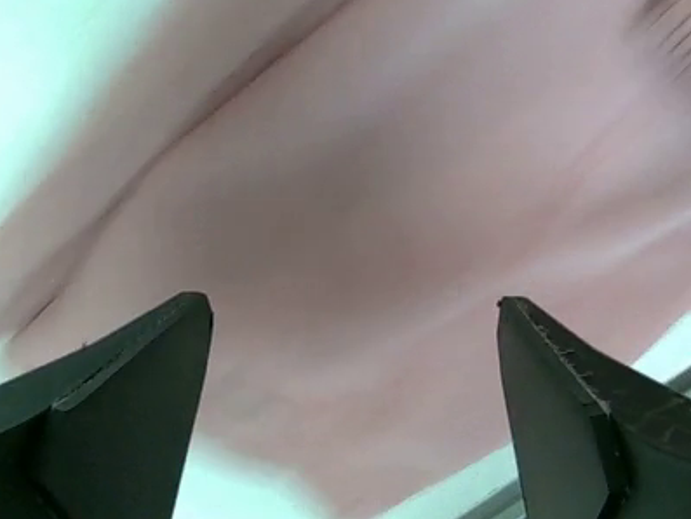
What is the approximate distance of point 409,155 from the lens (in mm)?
242

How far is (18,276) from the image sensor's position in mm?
246

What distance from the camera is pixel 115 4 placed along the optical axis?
195 mm

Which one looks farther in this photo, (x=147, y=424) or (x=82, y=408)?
(x=147, y=424)

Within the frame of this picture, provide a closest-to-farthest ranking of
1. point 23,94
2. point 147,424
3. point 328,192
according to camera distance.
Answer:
1. point 147,424
2. point 23,94
3. point 328,192

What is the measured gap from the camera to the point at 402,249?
0.267 m

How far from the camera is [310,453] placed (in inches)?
13.36

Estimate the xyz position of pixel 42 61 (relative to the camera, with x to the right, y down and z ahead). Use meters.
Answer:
(-0.089, -0.058, 0.201)

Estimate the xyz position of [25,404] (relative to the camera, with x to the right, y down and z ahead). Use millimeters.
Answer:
(-40, 18, 88)

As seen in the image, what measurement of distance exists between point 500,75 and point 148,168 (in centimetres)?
12.3

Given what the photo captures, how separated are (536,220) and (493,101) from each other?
58 mm

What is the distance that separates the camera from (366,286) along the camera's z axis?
10.77 inches

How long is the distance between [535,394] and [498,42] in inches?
5.78

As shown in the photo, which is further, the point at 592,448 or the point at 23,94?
the point at 23,94

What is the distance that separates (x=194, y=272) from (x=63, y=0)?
0.102m

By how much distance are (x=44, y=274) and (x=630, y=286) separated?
0.247m

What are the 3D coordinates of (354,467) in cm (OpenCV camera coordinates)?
(0.5, 10.6, 35.2)

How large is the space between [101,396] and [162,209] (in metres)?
0.147

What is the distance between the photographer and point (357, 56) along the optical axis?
0.218m

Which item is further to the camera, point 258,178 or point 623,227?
point 623,227

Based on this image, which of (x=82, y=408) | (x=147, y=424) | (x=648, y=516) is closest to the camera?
(x=648, y=516)

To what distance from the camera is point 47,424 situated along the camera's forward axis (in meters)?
0.083

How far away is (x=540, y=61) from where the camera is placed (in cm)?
23.0
